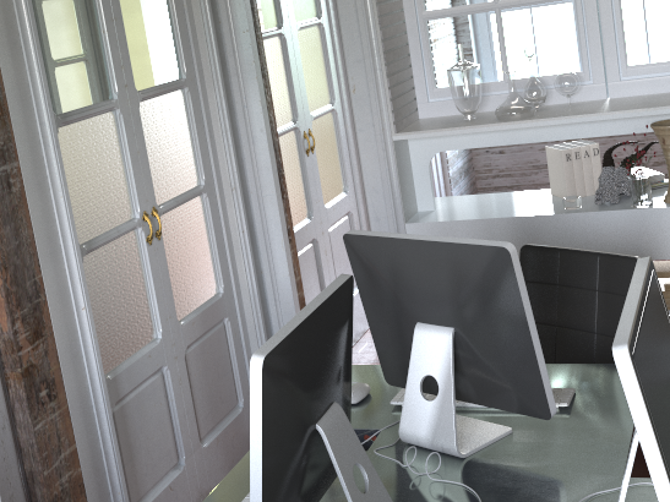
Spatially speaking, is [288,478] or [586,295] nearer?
[288,478]

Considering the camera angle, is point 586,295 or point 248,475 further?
point 586,295

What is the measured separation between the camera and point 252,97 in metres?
4.25

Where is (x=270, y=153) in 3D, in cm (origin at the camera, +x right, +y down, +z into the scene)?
(-26, -39, 429)

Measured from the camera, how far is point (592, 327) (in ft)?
10.6

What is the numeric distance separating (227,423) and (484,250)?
84.1 inches

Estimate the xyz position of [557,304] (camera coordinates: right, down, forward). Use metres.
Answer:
(0.66, 0.16, 3.33)

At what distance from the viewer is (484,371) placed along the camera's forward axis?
246cm

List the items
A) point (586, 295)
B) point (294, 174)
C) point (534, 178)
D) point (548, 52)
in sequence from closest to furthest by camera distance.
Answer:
point (586, 295)
point (548, 52)
point (294, 174)
point (534, 178)

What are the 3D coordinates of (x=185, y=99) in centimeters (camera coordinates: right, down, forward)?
(-56, -57, 404)

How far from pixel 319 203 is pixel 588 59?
156cm

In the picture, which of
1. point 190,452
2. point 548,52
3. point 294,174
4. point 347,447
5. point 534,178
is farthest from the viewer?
point 534,178

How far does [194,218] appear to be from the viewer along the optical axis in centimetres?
406

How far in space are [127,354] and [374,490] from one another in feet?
5.39

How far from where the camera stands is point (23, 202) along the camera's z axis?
9.82 ft

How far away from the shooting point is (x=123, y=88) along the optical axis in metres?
3.60

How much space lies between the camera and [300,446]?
198 cm

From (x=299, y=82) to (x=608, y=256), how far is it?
224cm

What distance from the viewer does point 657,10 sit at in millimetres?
4014

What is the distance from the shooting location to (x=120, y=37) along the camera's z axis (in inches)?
142

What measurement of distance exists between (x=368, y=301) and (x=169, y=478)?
1.48 meters

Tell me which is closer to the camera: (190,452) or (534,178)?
(190,452)

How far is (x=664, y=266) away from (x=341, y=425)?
2.22 meters
